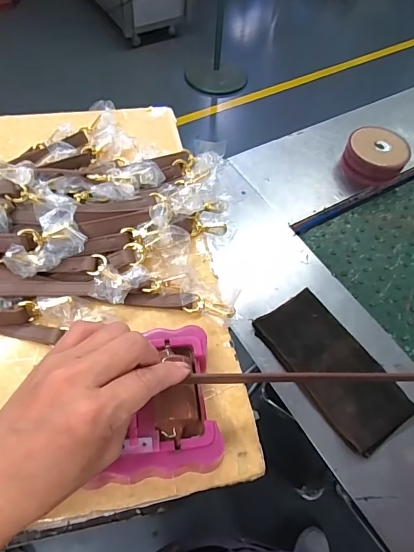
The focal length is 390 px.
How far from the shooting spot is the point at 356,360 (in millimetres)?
574

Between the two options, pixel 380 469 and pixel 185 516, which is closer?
pixel 380 469

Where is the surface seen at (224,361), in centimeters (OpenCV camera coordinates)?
(1.5, 7.6, 34.1)

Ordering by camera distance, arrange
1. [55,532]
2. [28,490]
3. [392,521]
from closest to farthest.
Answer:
[28,490] < [392,521] < [55,532]

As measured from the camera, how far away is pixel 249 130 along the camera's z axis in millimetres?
2428

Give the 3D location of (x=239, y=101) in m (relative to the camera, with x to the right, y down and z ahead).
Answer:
(0.190, -1.031, 2.368)

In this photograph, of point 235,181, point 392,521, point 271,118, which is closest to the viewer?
point 392,521

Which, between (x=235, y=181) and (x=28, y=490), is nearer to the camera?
(x=28, y=490)

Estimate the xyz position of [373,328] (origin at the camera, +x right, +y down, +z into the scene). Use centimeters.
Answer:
(26.4, 8.4, 61.5)

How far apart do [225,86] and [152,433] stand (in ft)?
8.27

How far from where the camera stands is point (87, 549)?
1084 mm

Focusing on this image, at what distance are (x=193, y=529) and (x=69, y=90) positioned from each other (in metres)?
2.44

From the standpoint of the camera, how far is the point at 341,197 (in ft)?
2.54

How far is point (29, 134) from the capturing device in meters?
0.50

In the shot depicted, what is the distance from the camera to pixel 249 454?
0.30 m

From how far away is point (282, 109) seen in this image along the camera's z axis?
2460mm

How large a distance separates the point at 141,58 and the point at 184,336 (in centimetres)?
264.0

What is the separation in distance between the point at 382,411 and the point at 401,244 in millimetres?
354

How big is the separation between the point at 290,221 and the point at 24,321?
525 millimetres

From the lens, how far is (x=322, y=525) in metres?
1.14

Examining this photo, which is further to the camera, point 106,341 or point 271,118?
point 271,118

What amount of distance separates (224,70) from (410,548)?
104.20 inches

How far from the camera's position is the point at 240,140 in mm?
2435
